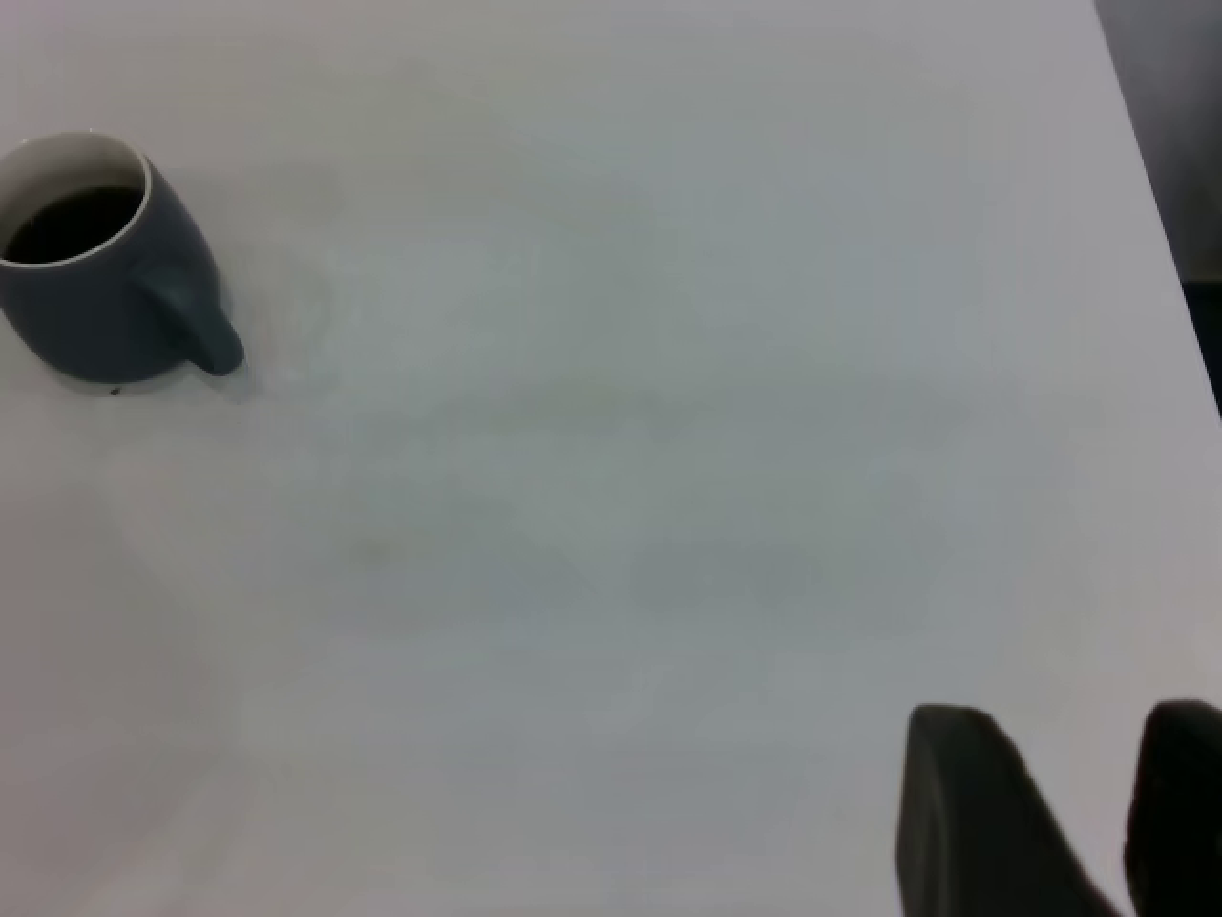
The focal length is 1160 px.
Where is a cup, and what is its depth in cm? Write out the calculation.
Pixel: (96, 287)
Edges: (104, 136), (127, 383)
Apparent size = sqrt((127 - 104)^2 + (383 - 136)^2) = 248 px
Actual size ≈ 11.2 cm
Distance from the camera = focal length * actual size / apparent size = 1160 * 11.2 / 248 = 52.4 cm
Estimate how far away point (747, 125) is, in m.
0.648
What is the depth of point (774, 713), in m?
0.482
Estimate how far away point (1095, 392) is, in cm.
56.4
